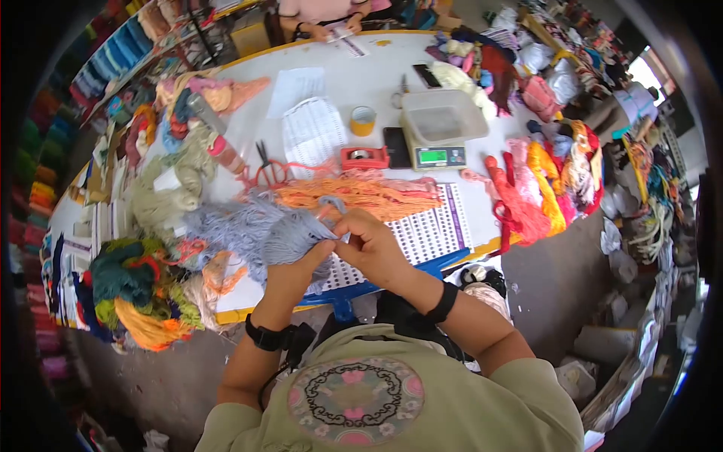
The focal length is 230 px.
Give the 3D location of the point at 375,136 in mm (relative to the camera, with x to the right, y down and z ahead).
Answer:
(47, -305, 749)

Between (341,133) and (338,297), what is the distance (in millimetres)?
499

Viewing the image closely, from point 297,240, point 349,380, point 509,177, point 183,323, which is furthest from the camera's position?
point 509,177

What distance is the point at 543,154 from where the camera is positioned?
2.237 feet

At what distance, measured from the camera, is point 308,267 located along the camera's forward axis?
0.971ft

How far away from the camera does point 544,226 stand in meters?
0.689

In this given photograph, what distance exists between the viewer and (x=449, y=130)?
2.195 ft

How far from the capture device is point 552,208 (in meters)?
0.685

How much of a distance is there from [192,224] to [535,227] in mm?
1186

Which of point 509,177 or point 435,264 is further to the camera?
point 509,177

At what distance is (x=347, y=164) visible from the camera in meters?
0.688

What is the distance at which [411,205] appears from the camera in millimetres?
697

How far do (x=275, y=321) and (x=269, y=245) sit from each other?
10.8 cm

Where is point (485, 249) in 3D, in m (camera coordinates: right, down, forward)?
(0.412, 0.077, 0.692)

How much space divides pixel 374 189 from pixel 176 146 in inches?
31.85

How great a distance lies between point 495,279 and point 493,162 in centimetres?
78.1

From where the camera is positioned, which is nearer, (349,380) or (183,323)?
(349,380)

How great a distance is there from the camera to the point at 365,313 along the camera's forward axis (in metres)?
1.208

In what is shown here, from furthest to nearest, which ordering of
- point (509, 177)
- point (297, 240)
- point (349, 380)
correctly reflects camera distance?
point (509, 177) > point (297, 240) > point (349, 380)

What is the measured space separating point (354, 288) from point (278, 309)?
1.252 feet

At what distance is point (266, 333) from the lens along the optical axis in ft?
0.931

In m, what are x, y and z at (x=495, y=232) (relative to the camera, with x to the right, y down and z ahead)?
(0.457, 0.020, 0.703)
